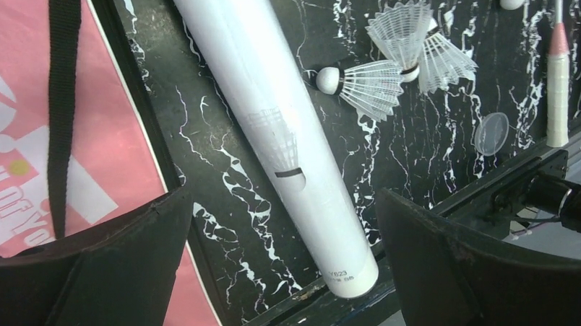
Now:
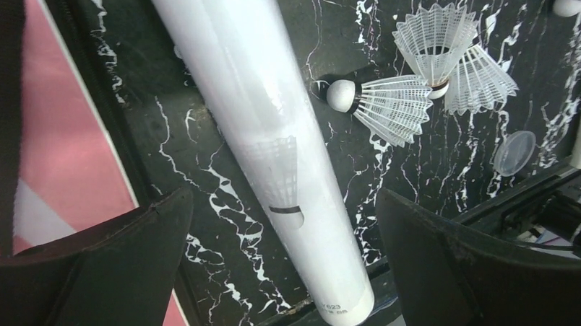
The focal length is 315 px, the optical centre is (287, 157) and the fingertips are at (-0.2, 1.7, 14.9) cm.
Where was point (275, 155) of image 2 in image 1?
[277, 120]
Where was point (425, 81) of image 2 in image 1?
[396, 62]
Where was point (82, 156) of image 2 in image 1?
[120, 139]
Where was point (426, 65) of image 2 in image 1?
[396, 49]
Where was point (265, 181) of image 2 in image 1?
[270, 146]
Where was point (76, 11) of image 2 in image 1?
[116, 17]
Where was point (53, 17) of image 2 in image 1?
[99, 21]
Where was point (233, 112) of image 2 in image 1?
[241, 86]
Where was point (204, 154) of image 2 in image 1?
[217, 136]
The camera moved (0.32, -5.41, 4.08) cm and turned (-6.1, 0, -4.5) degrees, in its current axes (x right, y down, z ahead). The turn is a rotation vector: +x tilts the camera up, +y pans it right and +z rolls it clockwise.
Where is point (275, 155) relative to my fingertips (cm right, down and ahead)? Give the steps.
Same point in image 1: (277, 120)
Lens distortion: small
Without the rotation = (277, 120) rotated by (6.1, 0, 4.5) degrees = (281, 85)
Disparity in y = 85 − 155 = -70 px
Pixels from centre = 85 − 157 = -72 px
Depth = (focal length × move down − pixels from centre × move ahead) ÷ disparity = (315 × (-5.41) − (-72) × 4.08) ÷ (-70) = (-1704.15 − (-293.76)) ÷ (-70) = -1410.39 ÷ (-70) = 20.1 cm
Right of the camera = (x − centre x) × depth ÷ focal length = (275 − 287) × 20.1 ÷ 315 = -0.8 cm
Down from the camera = (y − centre y) × depth ÷ focal length = (155 − 157) × 20.1 ÷ 315 = -0.1 cm
From the fingertips = (right, down, depth) − fingertips = (-0.8, -0.1, 20.1) − (-0.2, 1.7, 14.9) = (-0.6, -1.8, 5.2) cm
Between the fingers? no
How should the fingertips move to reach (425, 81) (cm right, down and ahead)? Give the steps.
Same point in image 1: (396, 62)
Lens distortion: small
Without the rotation = (396, 62) rotated by (6.1, 0, 4.5) degrees = (409, 33)
Disparity in y = 33 − 81 = -48 px
Pixels from centre = 33 − 157 = -124 px
Depth = (focal length × move down − pixels from centre × move ahead) ÷ disparity = (315 × (-5.41) − (-124) × 4.08) ÷ (-48) = (-1704.15 − (-505.92)) ÷ (-48) = -1198.23 ÷ (-48) = 25.0 cm
Right of the camera = (x − centre x) × depth ÷ focal length = (425 − 287) × 25.0 ÷ 315 = 11.0 cm
Down from the camera = (y − centre y) × depth ÷ focal length = (81 − 157) × 25.0 ÷ 315 = -6.0 cm
From the fingertips = (right, down, depth) − fingertips = (11.0, -6.0, 25.0) − (-0.2, 1.7, 14.9) = (11.2, -7.7, 10.1) cm
Between the fingers? no
